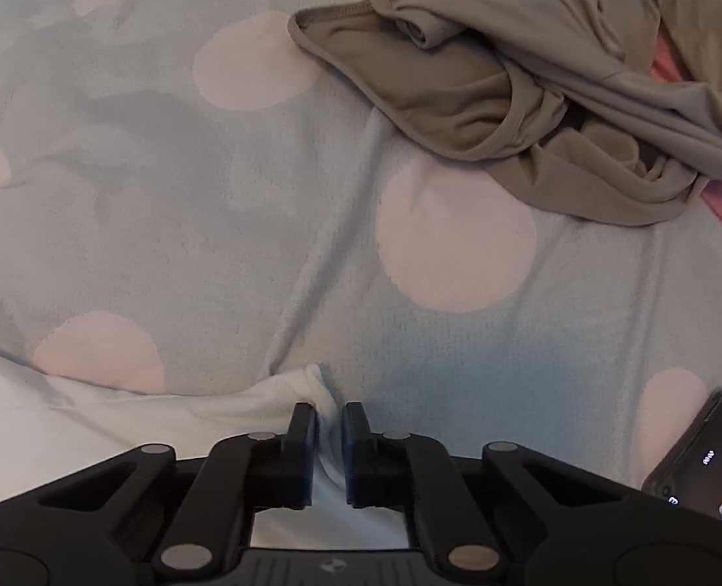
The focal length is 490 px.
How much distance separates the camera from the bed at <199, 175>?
Roughly 20.9 cm.
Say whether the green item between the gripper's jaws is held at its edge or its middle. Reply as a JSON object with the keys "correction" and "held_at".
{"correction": "The item between the jaws is white, not green", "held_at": "edge"}
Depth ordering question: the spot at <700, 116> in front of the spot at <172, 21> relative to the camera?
Yep.
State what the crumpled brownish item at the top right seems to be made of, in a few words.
Soft, thin fabric
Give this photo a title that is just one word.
Laundry
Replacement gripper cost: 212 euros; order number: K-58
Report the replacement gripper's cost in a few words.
212 euros
